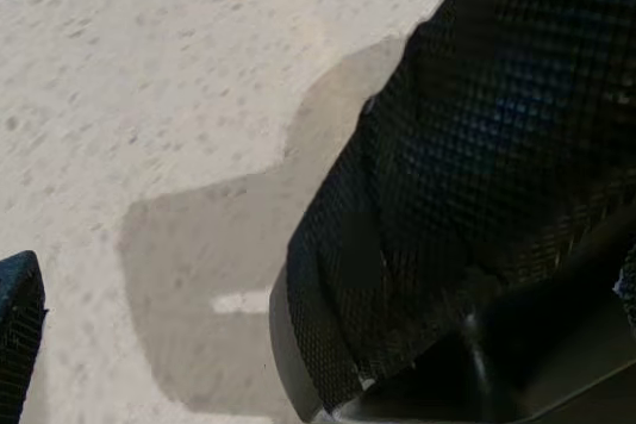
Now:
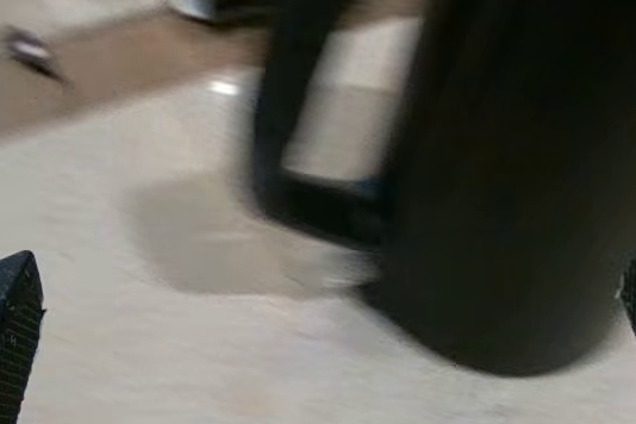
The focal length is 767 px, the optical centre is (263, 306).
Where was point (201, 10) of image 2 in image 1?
out of view
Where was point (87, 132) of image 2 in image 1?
[102, 2]
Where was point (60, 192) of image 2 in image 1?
[40, 85]
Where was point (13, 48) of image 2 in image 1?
out of view
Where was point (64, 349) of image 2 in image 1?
out of view
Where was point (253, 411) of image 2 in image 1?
out of view
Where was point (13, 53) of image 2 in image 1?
out of view
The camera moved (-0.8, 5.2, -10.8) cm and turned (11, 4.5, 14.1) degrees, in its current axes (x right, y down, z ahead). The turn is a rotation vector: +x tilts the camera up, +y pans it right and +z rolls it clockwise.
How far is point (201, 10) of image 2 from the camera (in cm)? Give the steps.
Same point in image 1: out of view, so can't triangulate
Estimated depth ~ 170.0 cm
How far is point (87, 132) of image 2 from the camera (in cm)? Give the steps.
Same point in image 1: (102, 2)
Lens distortion: small
Corrected for the turn = (102, 2) rotated by (-11, -4.5, -14.1) degrees = (-2, 209)
Parallax in x = -2 - 87 = -89 px
Pixels from centre = -2 - 263 = -265 px
Depth = (focal length * move right - pixels from centre * move ahead) / parallax = (767 * (-0.8) - (-265) * (-10.8)) / (-89) = (-613.6 - 2862) / (-89) = -3475.6 / (-89) = 39.1 cm
